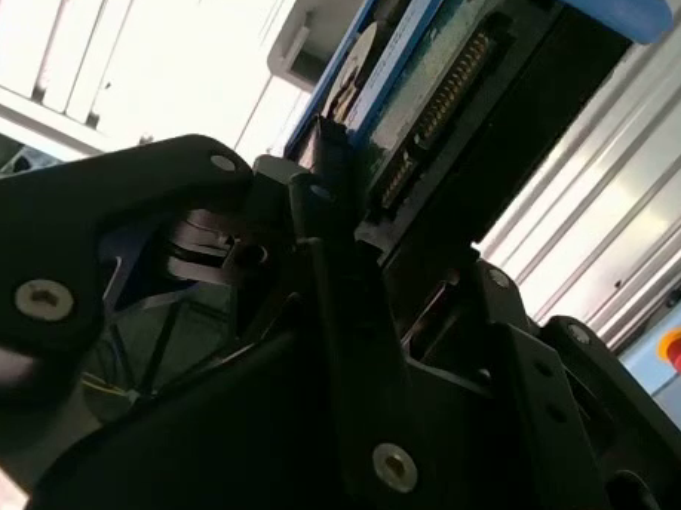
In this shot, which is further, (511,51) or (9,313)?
(511,51)

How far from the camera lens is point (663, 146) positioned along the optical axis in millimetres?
436

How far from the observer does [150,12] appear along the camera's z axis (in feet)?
1.252

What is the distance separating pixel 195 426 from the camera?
68 millimetres

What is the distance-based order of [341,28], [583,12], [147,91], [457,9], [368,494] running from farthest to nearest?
[147,91] → [341,28] → [457,9] → [583,12] → [368,494]

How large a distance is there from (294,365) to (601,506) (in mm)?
43

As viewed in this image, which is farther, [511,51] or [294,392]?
[511,51]

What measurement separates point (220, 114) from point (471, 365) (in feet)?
1.150

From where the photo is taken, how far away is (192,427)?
68 millimetres

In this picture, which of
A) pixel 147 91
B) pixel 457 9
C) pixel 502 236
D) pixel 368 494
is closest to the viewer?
pixel 368 494

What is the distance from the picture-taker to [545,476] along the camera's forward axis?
0.248ft

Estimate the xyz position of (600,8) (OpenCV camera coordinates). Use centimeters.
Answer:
(4.3, -4.1, 9.5)

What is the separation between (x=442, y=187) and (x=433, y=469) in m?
0.060

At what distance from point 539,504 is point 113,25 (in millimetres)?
405

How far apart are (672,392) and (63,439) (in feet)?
1.869

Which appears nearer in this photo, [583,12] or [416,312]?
[583,12]

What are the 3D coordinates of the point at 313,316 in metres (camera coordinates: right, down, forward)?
(-0.004, 0.009, 0.086)

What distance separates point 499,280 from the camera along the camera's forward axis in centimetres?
12.7

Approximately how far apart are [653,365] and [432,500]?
50.9 cm

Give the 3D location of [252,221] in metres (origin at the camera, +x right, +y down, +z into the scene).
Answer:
(-0.017, -0.006, 0.112)

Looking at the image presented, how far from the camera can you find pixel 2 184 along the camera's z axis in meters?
0.081

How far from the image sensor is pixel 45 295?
0.229 ft

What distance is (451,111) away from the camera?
110 mm
